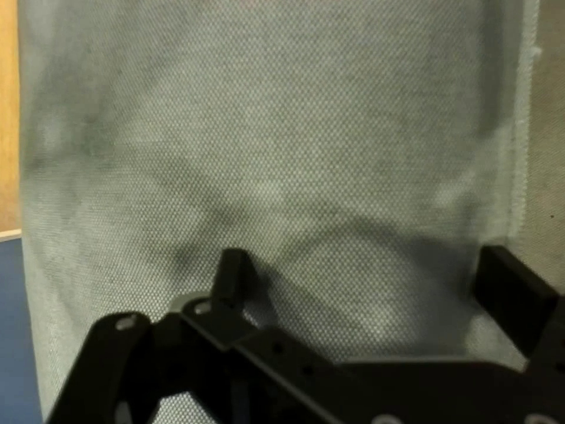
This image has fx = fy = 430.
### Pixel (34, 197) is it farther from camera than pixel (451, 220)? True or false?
true

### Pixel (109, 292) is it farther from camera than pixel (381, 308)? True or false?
true

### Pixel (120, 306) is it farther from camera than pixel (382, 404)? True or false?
true

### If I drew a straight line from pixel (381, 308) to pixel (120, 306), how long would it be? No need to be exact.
Around 108 millimetres.

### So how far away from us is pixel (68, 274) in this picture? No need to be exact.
200 millimetres.

